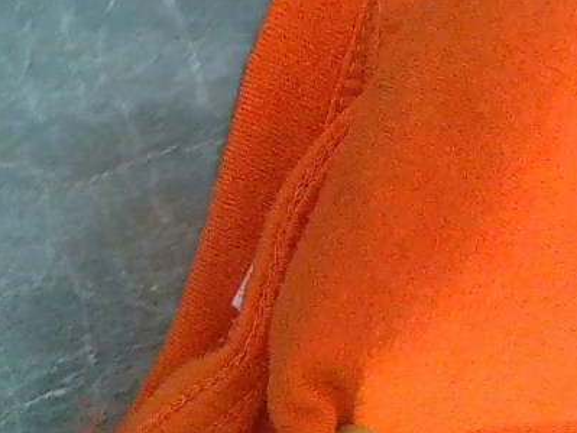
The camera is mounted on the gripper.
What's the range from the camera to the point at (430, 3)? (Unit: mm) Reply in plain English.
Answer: Looks like 116 mm.
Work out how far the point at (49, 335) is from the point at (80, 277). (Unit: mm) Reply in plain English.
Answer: I'd say 13 mm.
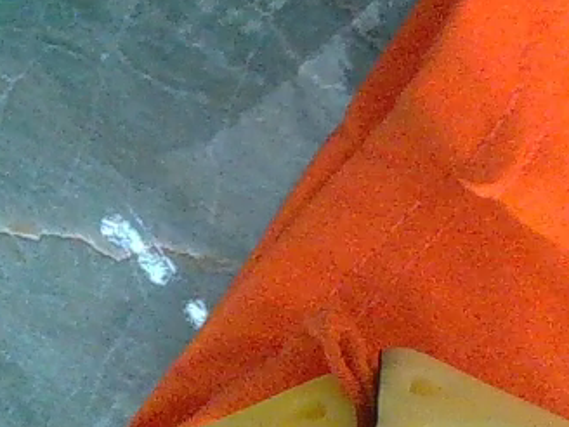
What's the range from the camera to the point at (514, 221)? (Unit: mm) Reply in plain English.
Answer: Looks like 105 mm.
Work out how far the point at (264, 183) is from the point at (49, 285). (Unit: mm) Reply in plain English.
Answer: I'd say 44 mm.
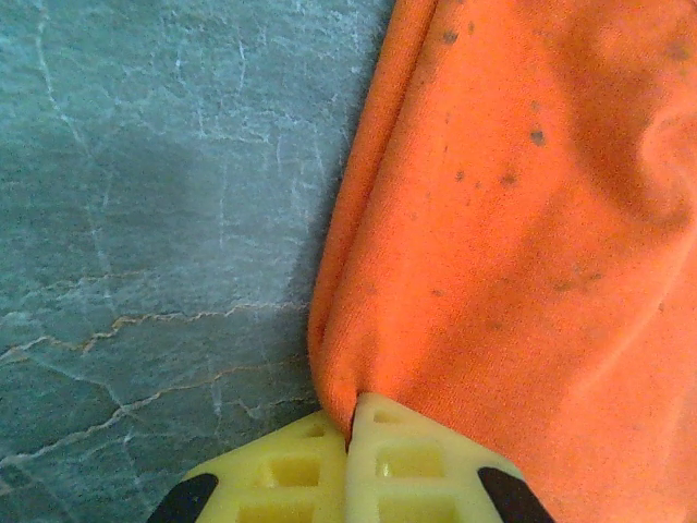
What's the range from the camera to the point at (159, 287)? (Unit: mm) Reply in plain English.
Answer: Looks like 76 mm.
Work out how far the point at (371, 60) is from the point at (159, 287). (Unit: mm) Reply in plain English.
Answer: I'd say 64 mm.
